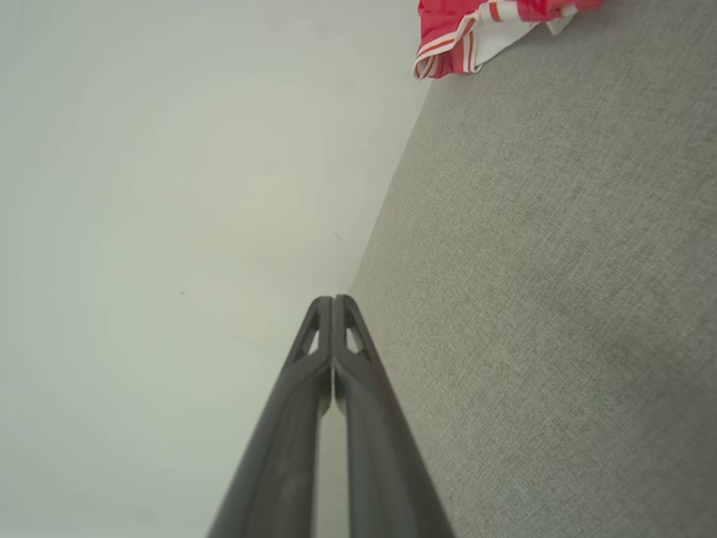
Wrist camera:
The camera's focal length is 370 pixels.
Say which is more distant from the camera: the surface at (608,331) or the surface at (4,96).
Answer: the surface at (4,96)
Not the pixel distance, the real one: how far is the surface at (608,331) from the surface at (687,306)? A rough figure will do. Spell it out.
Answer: three centimetres
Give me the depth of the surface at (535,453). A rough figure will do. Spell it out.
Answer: seventeen centimetres
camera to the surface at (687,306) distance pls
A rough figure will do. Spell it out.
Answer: thirteen centimetres
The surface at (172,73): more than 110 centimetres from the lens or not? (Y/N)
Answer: N
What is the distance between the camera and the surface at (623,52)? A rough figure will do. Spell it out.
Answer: seventeen centimetres
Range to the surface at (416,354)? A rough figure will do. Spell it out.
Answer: twenty-nine centimetres
